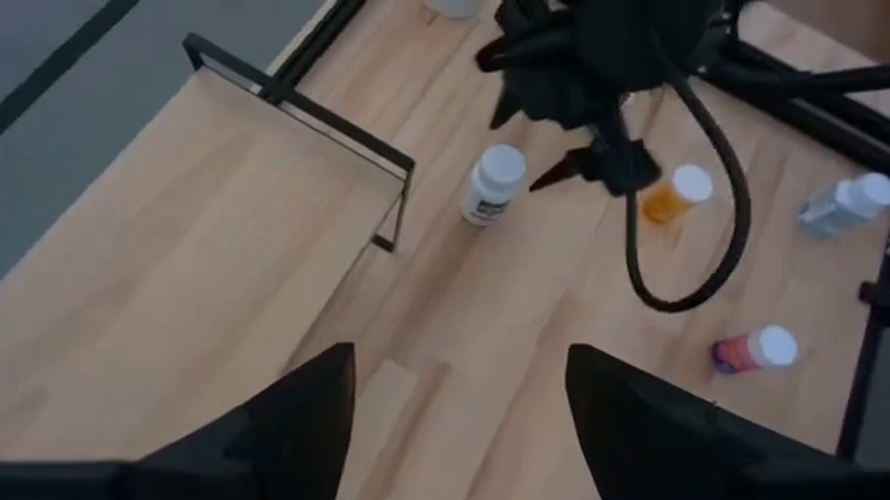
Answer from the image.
Ranking the objects by how close they appear to the image's bottom edge, closest first, does the cap at 777,348 rank above the white-capped orange bottle at 684,191?
yes
Hit the white-capped orange bottle at 684,191 sideways toward the farthest side edge of the frame. Which way is that, left or right?
left
